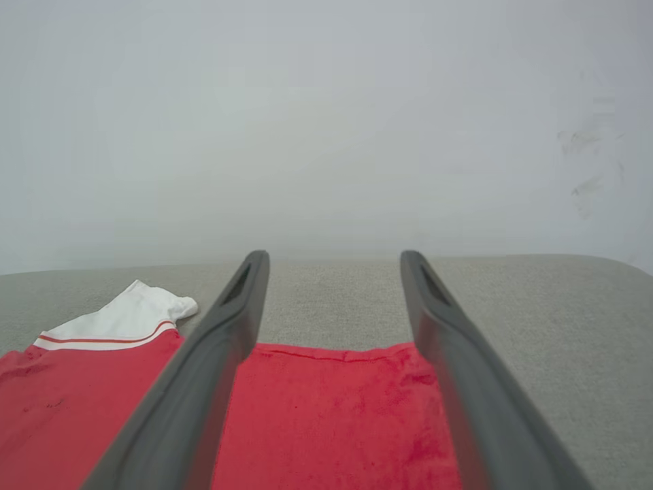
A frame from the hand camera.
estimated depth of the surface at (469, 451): 6.2 cm
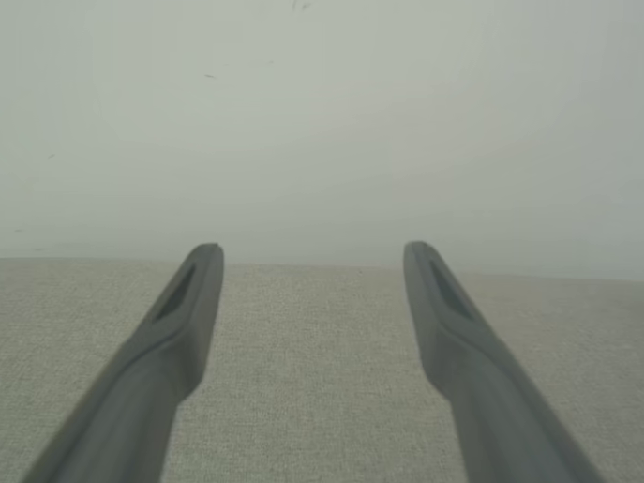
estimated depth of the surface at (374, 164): 61.9 cm
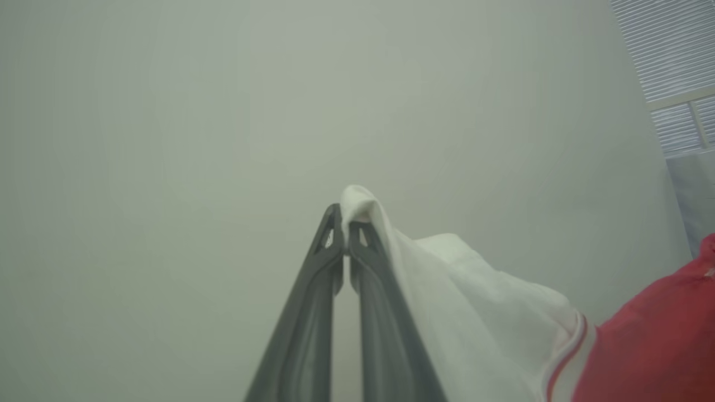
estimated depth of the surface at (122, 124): 42.6 cm
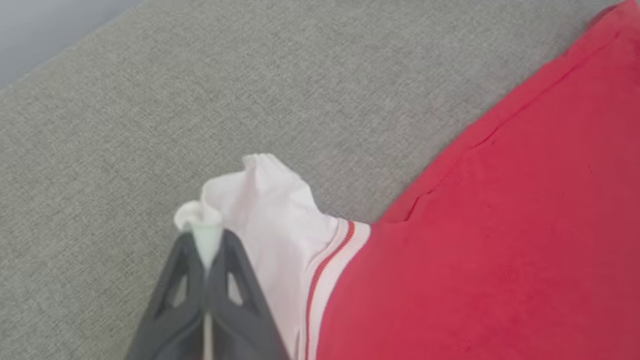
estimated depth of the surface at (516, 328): 24.7 cm
